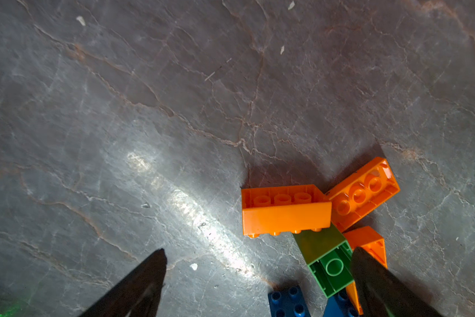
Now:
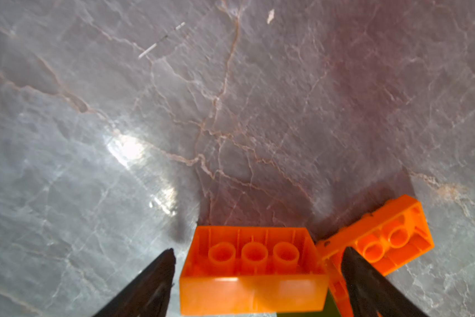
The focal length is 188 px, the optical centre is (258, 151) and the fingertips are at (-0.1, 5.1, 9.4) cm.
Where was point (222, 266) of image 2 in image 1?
[264, 204]
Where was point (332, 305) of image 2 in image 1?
[336, 231]
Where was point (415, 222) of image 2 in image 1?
[386, 175]
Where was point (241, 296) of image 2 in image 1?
[277, 219]
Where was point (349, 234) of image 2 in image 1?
[342, 185]
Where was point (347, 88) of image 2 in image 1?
[332, 89]
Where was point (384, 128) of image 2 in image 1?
[360, 113]
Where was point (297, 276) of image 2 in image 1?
[311, 203]
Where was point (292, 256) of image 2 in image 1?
[307, 197]
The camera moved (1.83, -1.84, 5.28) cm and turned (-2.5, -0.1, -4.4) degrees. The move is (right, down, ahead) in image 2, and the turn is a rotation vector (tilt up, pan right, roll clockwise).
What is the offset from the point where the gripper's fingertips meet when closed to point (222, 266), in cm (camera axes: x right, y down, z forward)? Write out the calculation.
In image 1: (264, 204)
Lens distortion: small
Without the rotation = (264, 204) rotated by (2.5, 0.1, 4.4) degrees = (261, 196)
Shift in y = 196 - 266 = -70 px
Pixels from centre = 196 - 151 = 45 px
Depth = (focal length × move down - pixels from centre × move ahead) / shift = (188 × (-1.84) - 45 × 5.28) / (-70) = (-345.92 - 237.6) / (-70) = -583.52 / (-70) = 8.3 cm
Right of the camera ≈ -1.6 cm
Down from the camera ≈ 4.8 cm
Offset = (right, down, depth) - fingertips = (-1.6, 4.8, 8.3) - (-0.1, 5.1, 9.4) = (-1.5, -0.3, -1.1) cm
Would closing now pinch that exact spot? yes
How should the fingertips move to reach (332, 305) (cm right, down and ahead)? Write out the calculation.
In image 1: (336, 231)
Lens distortion: small
Without the rotation = (336, 231) rotated by (2.5, 0.1, 4.4) degrees = (329, 227)
Shift in y = 227 - 305 = -78 px
Pixels from centre = 227 - 151 = 76 px
Depth = (focal length × move down - pixels from centre × move ahead) / shift = (188 × (-1.84) - 76 × 5.28) / (-78) = (-345.92 - 401.28) / (-78) = -747.2 / (-78) = 9.6 cm
Right of the camera ≈ 3.8 cm
Down from the camera ≈ 7.3 cm
Offset = (right, down, depth) - fingertips = (3.8, 7.3, 9.6) - (-0.1, 5.1, 9.4) = (3.9, 2.2, 0.2) cm
Would closing now pinch that exact spot? no
